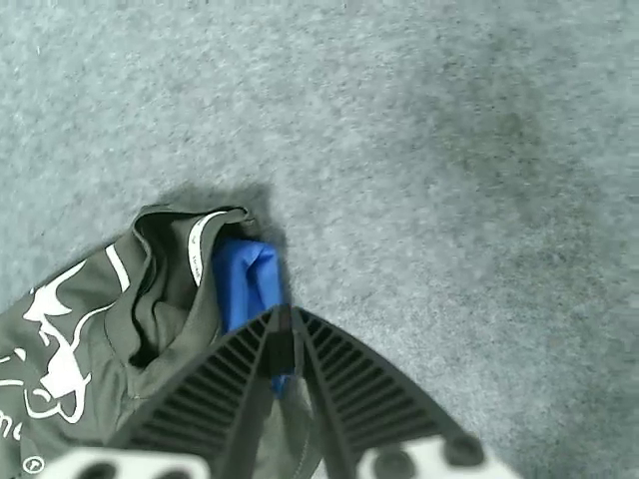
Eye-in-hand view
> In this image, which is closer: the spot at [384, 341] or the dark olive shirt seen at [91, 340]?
The dark olive shirt seen at [91, 340].
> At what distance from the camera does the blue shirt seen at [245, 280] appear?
Approx. 25.8 centimetres.
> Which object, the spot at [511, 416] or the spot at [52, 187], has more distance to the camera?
The spot at [52, 187].
